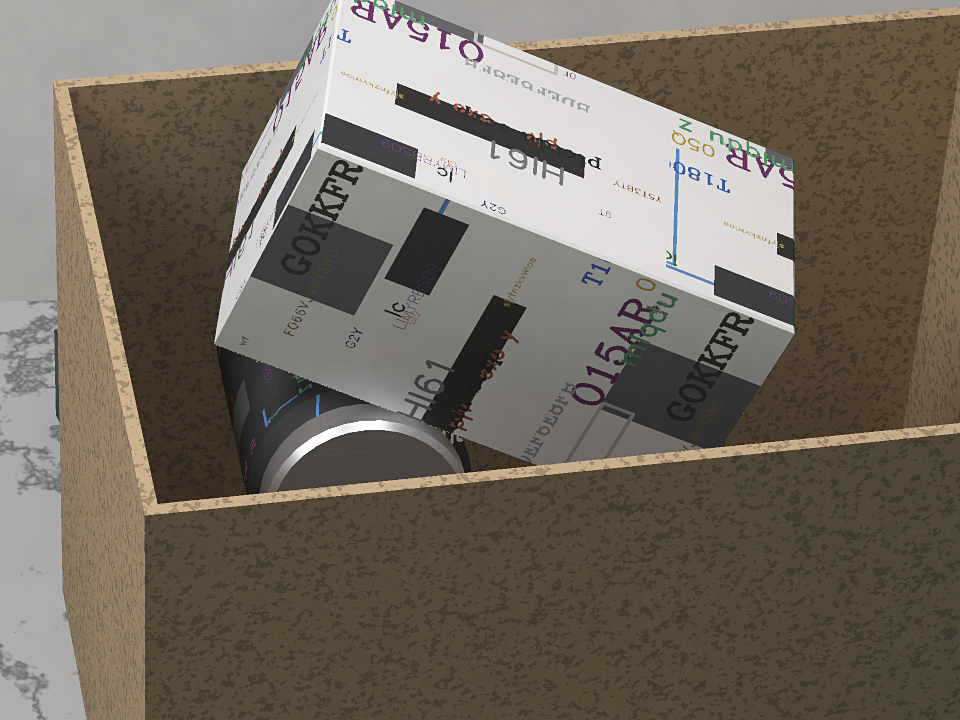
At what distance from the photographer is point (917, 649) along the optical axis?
125.3cm

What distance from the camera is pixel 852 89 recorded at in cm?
136.3

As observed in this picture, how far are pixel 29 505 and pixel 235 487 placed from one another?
0.092 metres

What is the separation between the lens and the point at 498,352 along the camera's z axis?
4.018 ft

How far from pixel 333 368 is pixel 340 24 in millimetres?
101

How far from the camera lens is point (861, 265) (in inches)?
55.71

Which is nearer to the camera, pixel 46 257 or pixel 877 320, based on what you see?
pixel 877 320

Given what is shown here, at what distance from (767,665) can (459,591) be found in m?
0.105

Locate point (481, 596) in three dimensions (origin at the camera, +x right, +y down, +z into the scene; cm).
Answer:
(0.0, 6.8, 120.1)

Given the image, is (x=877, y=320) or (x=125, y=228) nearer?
(x=125, y=228)

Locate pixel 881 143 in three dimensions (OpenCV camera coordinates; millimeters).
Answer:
(132, -71, 1381)

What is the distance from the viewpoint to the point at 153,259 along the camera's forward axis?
1.350 meters

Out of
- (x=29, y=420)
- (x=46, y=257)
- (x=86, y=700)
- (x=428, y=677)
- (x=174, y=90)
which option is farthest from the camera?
(x=46, y=257)

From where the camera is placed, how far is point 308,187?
3.905 ft

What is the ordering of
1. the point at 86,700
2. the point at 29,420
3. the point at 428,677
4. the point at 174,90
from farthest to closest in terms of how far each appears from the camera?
the point at 29,420 → the point at 86,700 → the point at 174,90 → the point at 428,677

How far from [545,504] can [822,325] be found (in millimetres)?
271

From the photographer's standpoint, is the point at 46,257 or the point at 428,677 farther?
the point at 46,257

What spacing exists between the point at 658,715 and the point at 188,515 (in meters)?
0.174

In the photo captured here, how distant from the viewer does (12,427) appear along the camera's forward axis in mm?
1506

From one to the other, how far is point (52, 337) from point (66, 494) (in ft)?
0.532

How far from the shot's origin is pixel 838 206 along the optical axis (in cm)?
139.5

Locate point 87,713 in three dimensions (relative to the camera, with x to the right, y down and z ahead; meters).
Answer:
(-0.131, 0.118, 1.393)

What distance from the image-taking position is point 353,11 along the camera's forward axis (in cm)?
123.6
